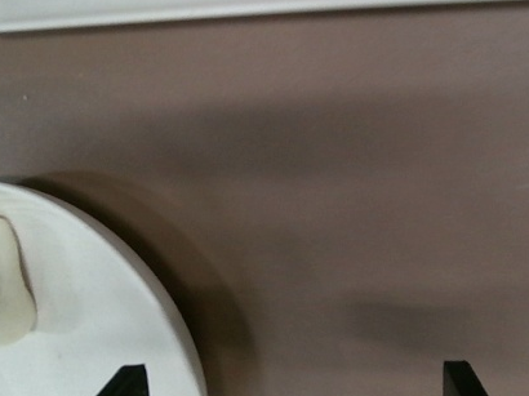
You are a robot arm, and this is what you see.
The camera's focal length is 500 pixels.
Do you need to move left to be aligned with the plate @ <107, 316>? Yes
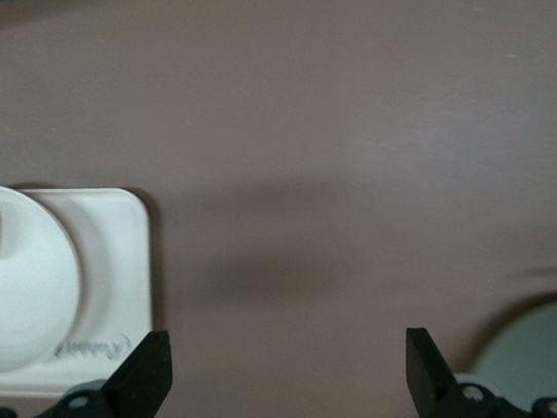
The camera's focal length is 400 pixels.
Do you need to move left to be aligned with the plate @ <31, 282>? Yes
